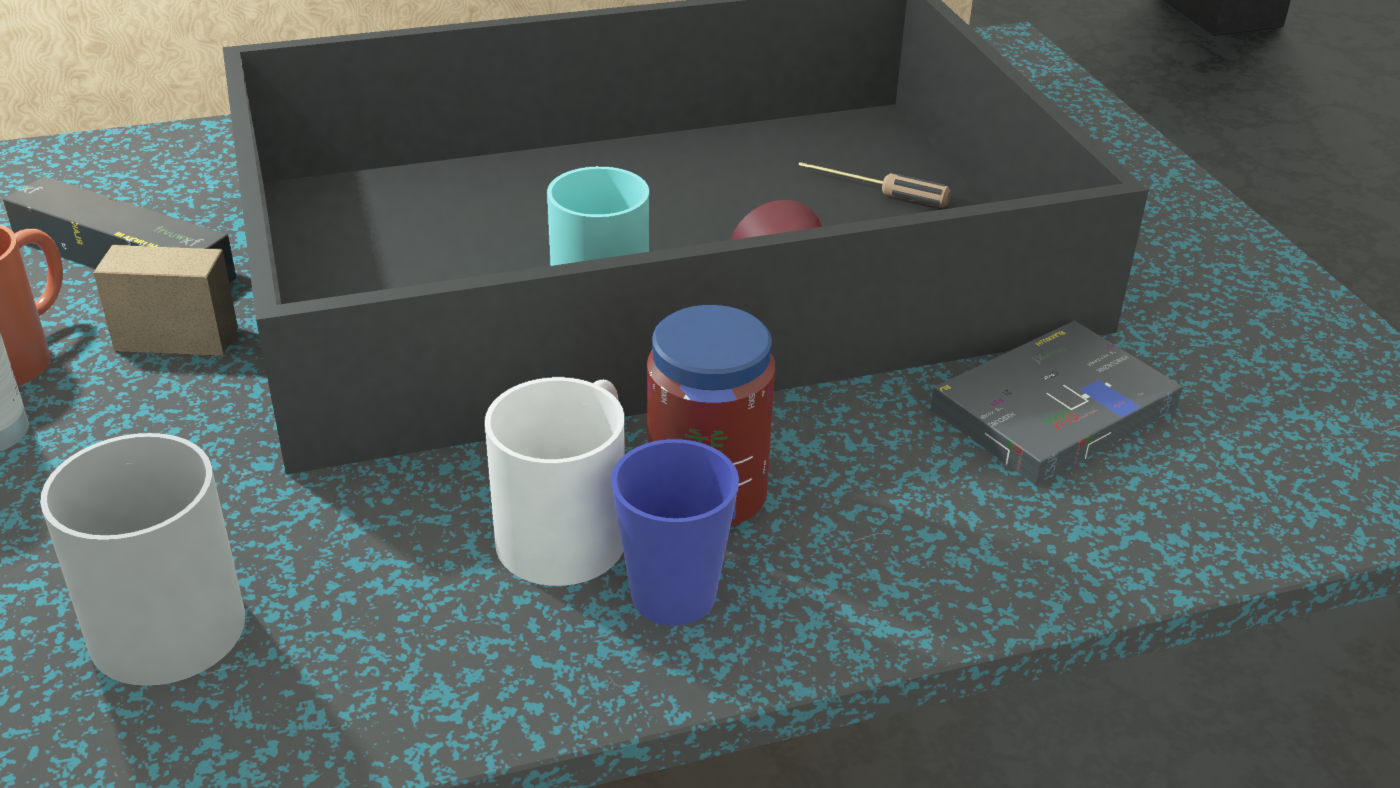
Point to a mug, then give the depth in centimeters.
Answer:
(151, 576), 77.1 centimeters

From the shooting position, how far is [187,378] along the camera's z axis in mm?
1038

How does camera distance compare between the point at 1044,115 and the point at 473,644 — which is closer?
the point at 473,644

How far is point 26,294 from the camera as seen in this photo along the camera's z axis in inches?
39.84

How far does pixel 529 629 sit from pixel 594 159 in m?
0.558

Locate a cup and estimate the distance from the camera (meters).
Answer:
[674,547], 0.811 meters

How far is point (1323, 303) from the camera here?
1.143 m

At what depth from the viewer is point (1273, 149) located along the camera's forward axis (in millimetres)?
3007

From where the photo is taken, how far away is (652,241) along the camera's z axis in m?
1.190

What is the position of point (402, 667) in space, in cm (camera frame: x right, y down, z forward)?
(-16.5, 15.2, 82.9)

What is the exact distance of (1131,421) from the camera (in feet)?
3.277

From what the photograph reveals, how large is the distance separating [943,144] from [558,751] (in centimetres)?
72.3

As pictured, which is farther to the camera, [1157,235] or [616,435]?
[1157,235]

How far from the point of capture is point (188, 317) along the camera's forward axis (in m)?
1.041

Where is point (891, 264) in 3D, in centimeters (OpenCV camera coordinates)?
(12.9, -8.7, 100.4)

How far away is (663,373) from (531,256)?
33.6 centimetres

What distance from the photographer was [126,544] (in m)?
0.754

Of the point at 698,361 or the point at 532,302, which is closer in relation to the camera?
the point at 698,361

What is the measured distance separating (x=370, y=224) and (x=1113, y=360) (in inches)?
23.13
